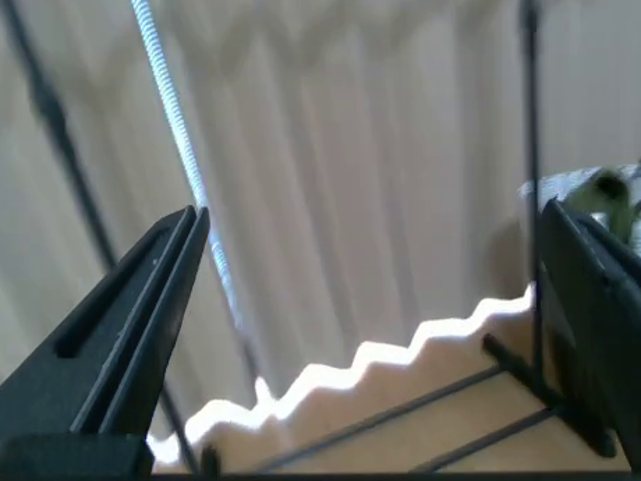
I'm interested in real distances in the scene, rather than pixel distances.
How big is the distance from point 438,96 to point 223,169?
19.00 inches

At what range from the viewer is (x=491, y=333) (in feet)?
3.85

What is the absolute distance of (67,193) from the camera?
0.83 metres

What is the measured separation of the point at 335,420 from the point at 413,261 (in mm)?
420

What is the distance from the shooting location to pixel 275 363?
3.593ft

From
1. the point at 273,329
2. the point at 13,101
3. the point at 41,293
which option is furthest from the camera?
the point at 273,329

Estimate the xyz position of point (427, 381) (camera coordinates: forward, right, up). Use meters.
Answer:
(1.087, 0.258, -0.339)

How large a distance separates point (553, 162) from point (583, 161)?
101 mm

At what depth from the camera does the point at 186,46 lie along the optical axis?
0.81 meters

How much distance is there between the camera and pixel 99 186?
2.830ft

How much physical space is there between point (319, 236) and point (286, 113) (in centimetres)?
27.5

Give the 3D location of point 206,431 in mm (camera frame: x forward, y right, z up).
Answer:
(1095, -272, -457)

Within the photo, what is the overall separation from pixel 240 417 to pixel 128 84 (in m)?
0.78

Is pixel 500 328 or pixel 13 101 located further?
pixel 500 328

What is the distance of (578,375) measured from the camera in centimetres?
89.8

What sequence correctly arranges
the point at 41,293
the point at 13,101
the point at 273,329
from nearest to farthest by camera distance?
1. the point at 13,101
2. the point at 41,293
3. the point at 273,329

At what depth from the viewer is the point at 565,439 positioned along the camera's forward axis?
0.87m

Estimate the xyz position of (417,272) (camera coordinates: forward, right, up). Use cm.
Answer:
(113.8, 24.4, -7.9)

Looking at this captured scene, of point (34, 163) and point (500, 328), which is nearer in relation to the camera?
point (34, 163)

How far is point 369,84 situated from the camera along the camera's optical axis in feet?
2.99

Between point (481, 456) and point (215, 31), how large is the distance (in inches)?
37.72

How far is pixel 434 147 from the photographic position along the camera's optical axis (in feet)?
3.33
